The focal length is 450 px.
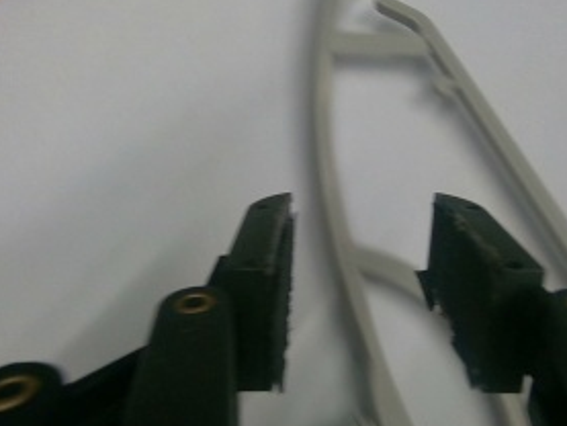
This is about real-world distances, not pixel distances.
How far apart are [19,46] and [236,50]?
0.320ft

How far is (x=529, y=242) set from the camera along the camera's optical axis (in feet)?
0.591

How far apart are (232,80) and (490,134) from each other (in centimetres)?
12.5

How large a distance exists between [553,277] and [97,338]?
17.6cm

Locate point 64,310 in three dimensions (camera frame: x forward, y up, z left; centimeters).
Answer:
(16.1, -3.3, 7.5)

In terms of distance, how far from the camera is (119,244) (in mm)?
172

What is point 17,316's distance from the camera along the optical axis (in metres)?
0.159

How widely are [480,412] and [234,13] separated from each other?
212mm

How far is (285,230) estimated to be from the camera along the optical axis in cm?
9.5

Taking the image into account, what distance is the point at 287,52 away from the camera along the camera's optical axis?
22.0 centimetres

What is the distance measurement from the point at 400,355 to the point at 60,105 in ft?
0.569

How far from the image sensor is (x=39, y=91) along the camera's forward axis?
0.201 metres

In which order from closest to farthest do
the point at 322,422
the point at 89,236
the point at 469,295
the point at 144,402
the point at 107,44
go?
the point at 144,402, the point at 469,295, the point at 322,422, the point at 89,236, the point at 107,44

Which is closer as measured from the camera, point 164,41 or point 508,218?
point 508,218

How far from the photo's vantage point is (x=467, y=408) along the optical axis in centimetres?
15.1

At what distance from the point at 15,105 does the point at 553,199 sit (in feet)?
0.784

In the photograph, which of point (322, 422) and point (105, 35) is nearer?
point (322, 422)

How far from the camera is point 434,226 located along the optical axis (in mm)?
99

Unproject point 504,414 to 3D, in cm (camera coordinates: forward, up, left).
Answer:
(15.1, -7.1, -7.8)

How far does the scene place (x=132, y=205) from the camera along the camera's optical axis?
0.179 m

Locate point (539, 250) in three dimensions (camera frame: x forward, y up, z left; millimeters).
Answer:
(179, -16, -108)

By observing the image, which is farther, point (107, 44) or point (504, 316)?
point (107, 44)

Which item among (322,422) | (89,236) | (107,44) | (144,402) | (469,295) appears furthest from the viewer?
(107,44)
